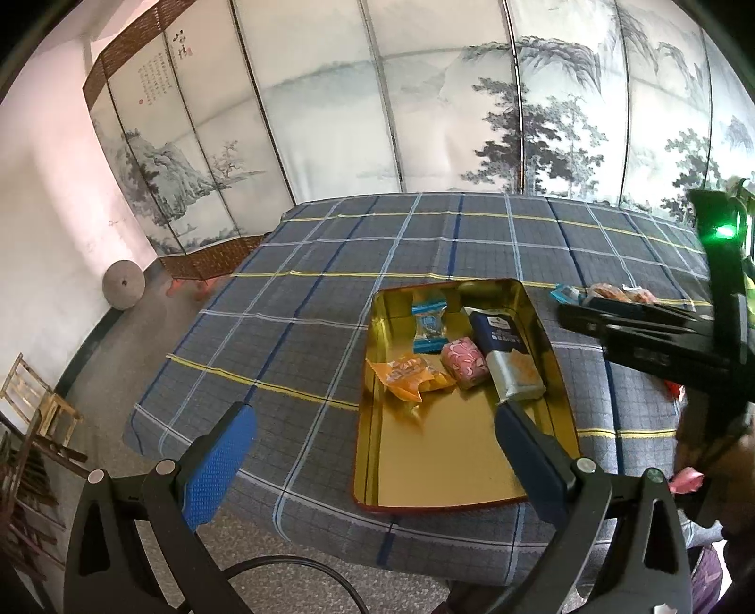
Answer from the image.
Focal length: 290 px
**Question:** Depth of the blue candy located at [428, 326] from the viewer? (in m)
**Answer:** About 0.318 m from the camera.

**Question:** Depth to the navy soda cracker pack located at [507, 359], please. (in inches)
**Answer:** Maybe 10.1 in.

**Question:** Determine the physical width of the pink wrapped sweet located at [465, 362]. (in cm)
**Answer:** 3.8 cm wide.

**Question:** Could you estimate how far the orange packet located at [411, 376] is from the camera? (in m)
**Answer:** Roughly 0.260 m from the viewpoint.

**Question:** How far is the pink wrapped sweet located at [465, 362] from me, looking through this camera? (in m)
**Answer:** Somewhere near 0.269 m.

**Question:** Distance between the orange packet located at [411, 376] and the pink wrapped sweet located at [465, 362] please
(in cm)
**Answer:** About 5.5 cm.

